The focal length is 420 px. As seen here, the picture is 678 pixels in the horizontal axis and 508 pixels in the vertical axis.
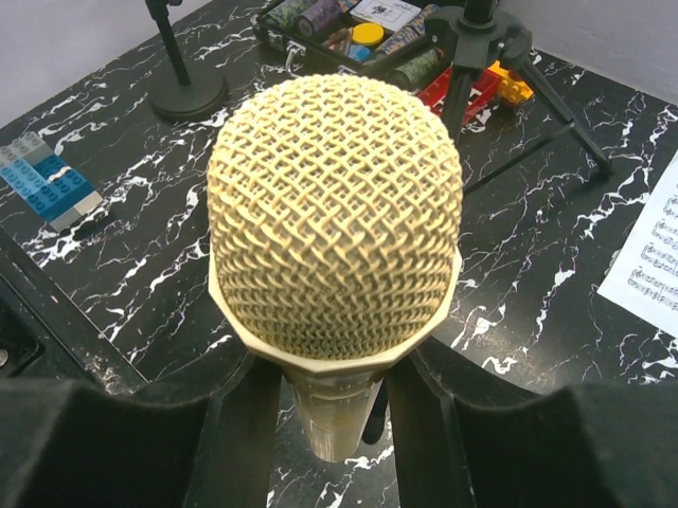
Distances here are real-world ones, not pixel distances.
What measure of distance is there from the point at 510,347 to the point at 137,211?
45.1 cm

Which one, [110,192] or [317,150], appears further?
[110,192]

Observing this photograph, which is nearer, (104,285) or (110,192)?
(104,285)

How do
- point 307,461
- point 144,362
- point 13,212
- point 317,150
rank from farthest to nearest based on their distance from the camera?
1. point 13,212
2. point 144,362
3. point 307,461
4. point 317,150

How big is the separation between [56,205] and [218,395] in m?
0.51

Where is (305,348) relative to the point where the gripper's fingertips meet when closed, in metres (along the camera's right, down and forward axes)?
(-0.005, -0.002, -0.069)

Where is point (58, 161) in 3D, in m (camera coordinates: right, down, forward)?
(-0.357, -0.123, 0.523)

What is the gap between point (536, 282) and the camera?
44.2 cm

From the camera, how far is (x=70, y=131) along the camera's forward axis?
57.9cm

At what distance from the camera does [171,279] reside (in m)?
0.46

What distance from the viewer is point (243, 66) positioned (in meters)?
0.64

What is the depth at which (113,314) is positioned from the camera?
43.9 centimetres

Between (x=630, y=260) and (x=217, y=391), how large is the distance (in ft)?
1.66

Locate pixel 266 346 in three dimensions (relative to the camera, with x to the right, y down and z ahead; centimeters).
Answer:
(-1.5, 1.8, 8.4)

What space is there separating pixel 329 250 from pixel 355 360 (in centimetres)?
2.9

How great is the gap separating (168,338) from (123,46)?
533mm

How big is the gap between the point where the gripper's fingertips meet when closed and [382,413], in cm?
23.9

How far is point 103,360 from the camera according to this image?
420 millimetres

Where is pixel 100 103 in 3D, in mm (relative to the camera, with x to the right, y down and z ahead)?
(-353, -229, 606)

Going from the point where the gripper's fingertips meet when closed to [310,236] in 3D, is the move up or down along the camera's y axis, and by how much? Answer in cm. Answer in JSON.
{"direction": "up", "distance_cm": 2.3}

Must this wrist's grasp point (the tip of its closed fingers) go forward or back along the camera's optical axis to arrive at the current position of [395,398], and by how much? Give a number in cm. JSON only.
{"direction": "back", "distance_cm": 3.8}

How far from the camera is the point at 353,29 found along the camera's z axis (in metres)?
0.63

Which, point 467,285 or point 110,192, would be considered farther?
point 110,192

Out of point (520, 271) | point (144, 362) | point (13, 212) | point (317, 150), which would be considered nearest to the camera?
point (317, 150)

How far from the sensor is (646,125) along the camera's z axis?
55.0 centimetres

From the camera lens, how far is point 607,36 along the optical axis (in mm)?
570

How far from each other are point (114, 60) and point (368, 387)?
2.444ft
